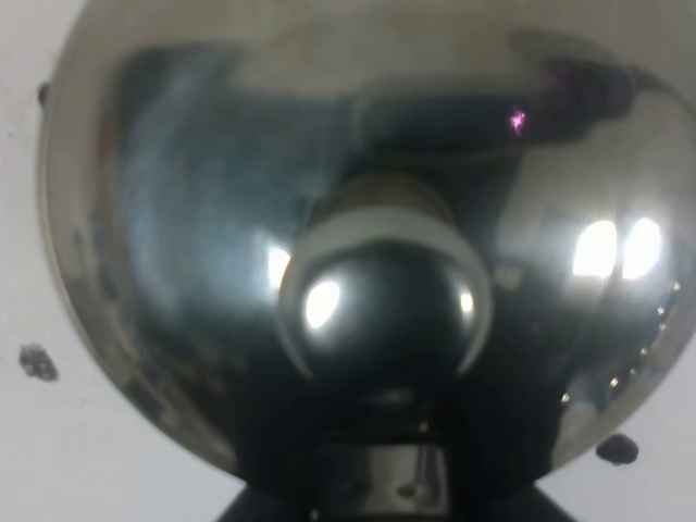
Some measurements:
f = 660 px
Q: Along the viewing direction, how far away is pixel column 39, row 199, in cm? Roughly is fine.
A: 17
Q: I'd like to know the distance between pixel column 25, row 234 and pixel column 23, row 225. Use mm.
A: 2
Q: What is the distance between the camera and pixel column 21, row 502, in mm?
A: 200
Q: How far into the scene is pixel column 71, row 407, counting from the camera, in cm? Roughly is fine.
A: 19
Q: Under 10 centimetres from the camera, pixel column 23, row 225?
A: no
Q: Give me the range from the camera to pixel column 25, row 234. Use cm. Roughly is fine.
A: 17
